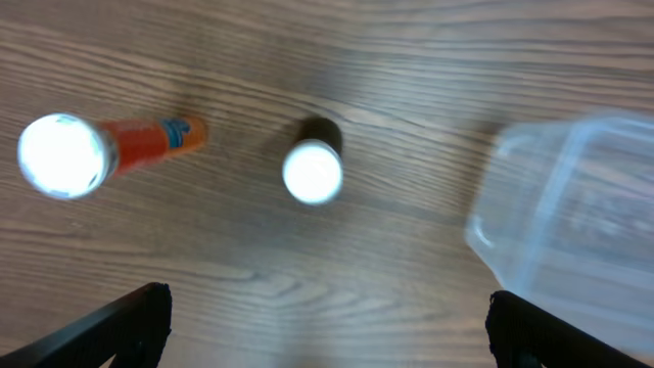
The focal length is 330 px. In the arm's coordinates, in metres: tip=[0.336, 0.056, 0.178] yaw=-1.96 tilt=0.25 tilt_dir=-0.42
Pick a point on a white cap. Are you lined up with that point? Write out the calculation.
White cap: pixel (62, 144)
Going straight down, the gripper lands at: (326, 179)
Error right in the picture ≈ -0.108 m
Error up in the picture ≈ 0.040 m
Picture right, in the arm's axes = (cos(yaw), sin(yaw)) = (cos(-1.96), sin(-1.96)) = (-0.379, -0.925)
Picture up, in the arm's axes = (-sin(yaw), cos(yaw)) = (0.925, -0.379)
Move = error right × picture right + error up × picture up = -0.108 × (-0.379, -0.925) + 0.040 × (0.925, -0.379) = (0.078, 0.085) m
Target = tip + move = (0.336, 0.056) + (0.078, 0.085) = (0.414, 0.141) m
Distance to move = √(0.078² + 0.085²) = 0.115 m
Lined up (within 0.02 m)? 0.115 ≥ 0.02, so no
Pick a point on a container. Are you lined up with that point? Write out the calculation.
Container: pixel (559, 231)
Going straight down, the gripper lands at: (326, 179)
Error right in the picture ≈ 0.207 m
Error up in the picture ≈ -0.046 m
Picture right, in the arm's axes = (cos(yaw), sin(yaw)) = (cos(-1.96), sin(-1.96)) = (-0.379, -0.925)
Picture up, in the arm's axes = (-sin(yaw), cos(yaw)) = (0.925, -0.379)
Move = error right × picture right + error up × picture up = 0.207 × (-0.379, -0.925) + (-0.046) × (0.925, -0.379) = (-0.121, -0.174) m
Target = tip + move = (0.336, 0.056) + (-0.121, -0.174) = (0.215, -0.118) m
Distance to move = √((-0.121)² + (-0.174)²) = 0.212 m
Lined up (within 0.02 m)? 0.212 ≥ 0.02, so no
